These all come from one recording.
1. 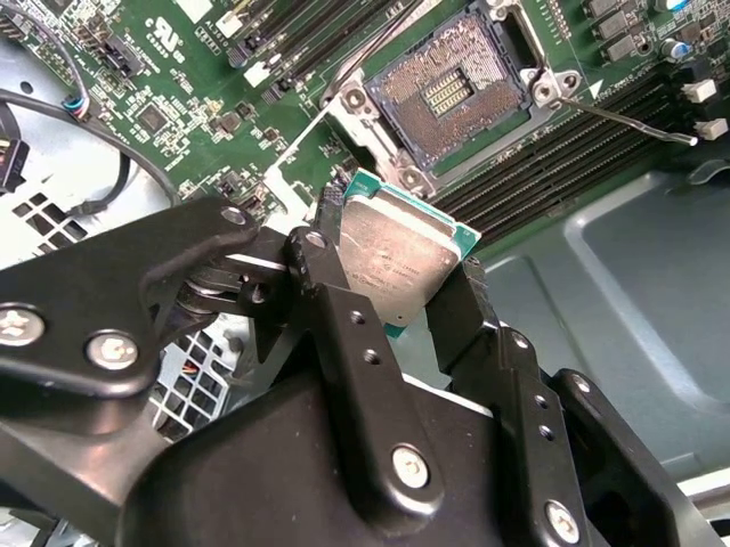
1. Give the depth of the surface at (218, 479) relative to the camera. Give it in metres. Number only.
0.06
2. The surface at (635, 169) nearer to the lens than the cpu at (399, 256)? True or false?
False.
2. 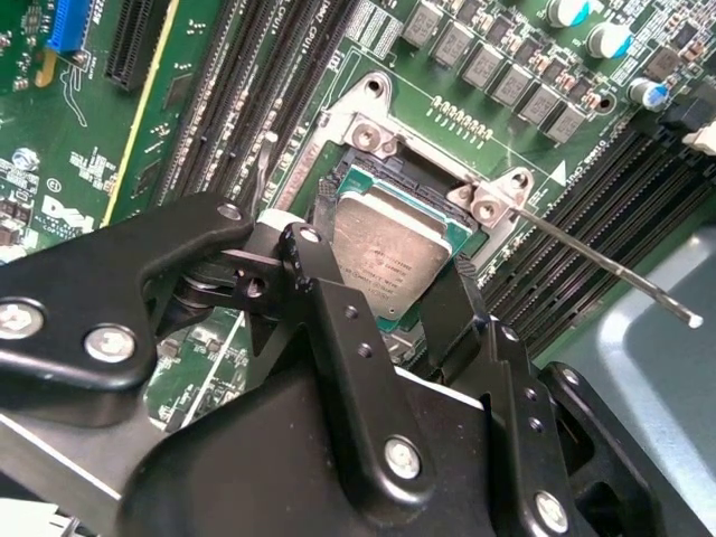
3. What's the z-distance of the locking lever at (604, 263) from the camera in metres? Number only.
0.10
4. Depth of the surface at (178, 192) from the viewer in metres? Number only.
0.15
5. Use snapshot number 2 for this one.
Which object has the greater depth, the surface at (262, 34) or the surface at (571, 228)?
surface at (571, 228)
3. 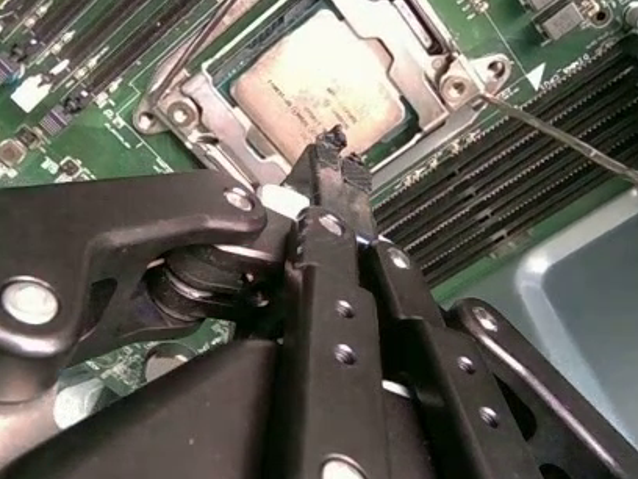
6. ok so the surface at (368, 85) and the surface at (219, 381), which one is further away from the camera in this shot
surface at (368, 85)
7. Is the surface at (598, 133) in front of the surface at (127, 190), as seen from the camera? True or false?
False.
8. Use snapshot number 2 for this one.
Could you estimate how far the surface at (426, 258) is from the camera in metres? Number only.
0.14
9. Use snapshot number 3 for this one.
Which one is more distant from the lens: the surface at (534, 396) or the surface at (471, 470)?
surface at (534, 396)
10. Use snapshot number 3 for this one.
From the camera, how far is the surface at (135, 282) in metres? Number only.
0.10
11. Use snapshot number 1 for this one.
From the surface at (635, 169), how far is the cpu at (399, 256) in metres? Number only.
0.16
